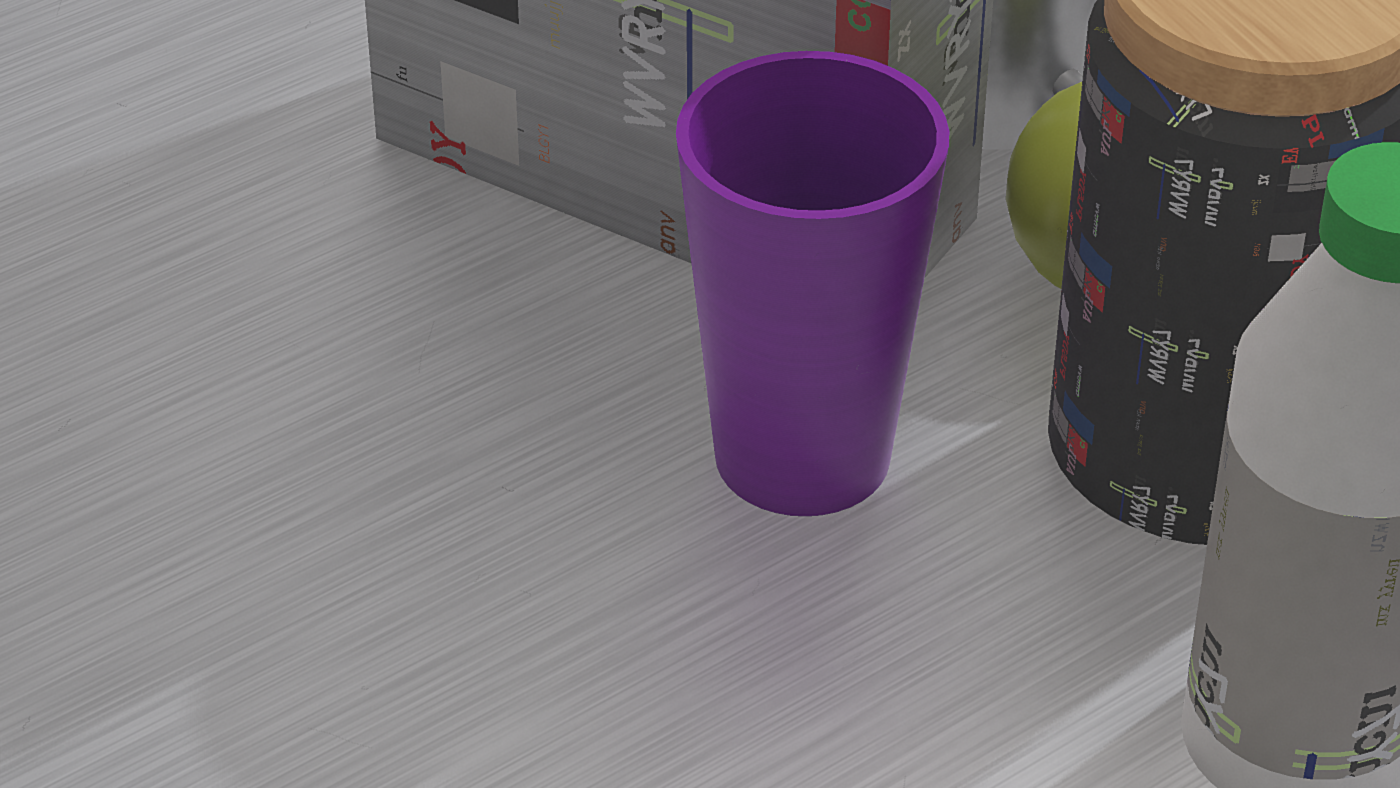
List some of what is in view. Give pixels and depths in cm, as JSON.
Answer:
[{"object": "cup", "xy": [808, 276], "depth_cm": 76.4}]

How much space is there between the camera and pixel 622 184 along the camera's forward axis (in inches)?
35.32

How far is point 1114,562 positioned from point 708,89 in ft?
0.52

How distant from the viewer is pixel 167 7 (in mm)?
992

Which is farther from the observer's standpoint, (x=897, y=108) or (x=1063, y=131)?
(x=1063, y=131)

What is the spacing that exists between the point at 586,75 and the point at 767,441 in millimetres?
129

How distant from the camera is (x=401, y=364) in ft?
2.86

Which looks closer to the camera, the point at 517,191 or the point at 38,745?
the point at 38,745

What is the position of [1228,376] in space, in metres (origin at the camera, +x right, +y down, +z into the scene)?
(0.126, -0.004, 0.774)

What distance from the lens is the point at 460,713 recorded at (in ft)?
2.55

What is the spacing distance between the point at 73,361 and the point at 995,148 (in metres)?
0.27

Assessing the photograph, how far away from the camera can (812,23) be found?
0.82 m

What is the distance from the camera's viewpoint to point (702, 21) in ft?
2.77

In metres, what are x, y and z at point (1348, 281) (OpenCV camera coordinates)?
(0.134, -0.023, 0.668)

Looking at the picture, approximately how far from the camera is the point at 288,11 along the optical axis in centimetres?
99.1

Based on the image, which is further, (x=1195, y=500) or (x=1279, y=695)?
(x=1195, y=500)

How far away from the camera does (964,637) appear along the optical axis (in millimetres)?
797

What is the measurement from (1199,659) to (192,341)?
293 mm
